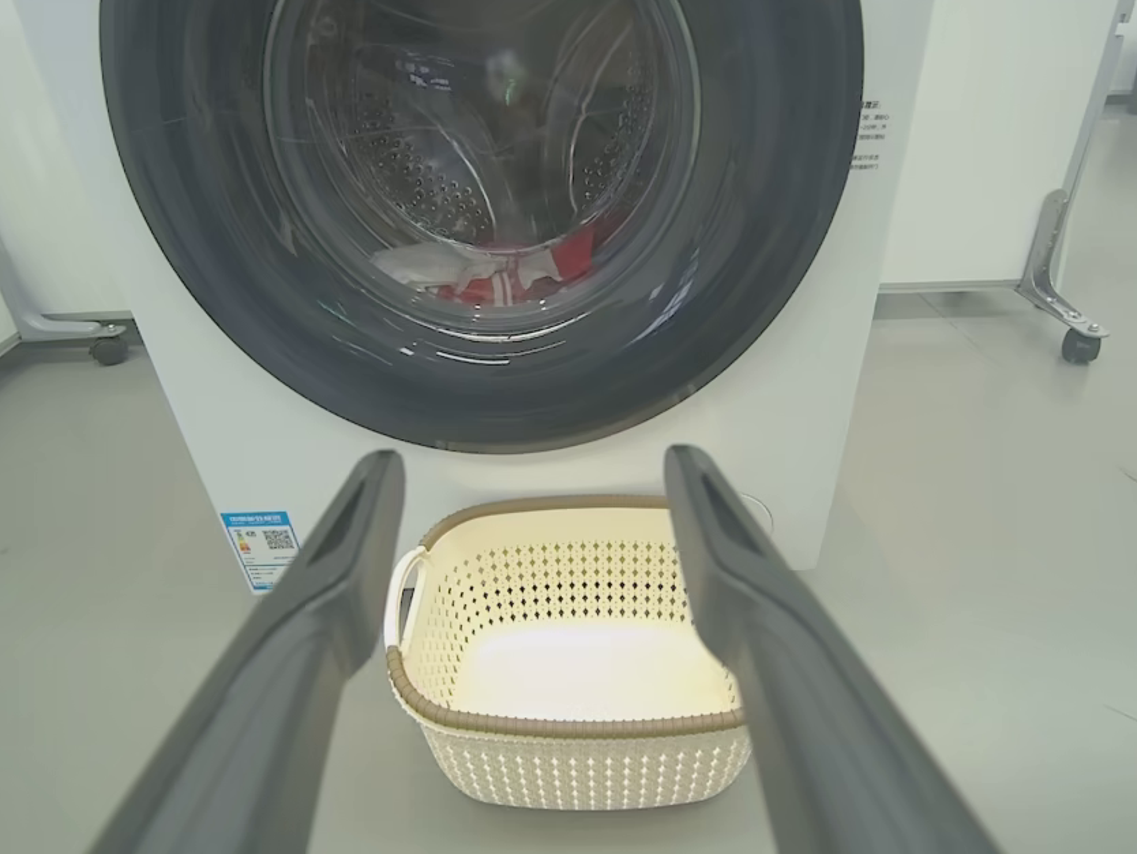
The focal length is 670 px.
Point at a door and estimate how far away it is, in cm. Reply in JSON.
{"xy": [198, 254], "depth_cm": 45.4}
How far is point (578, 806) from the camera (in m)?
0.475
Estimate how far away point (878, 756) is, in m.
0.059
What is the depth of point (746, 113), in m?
0.414
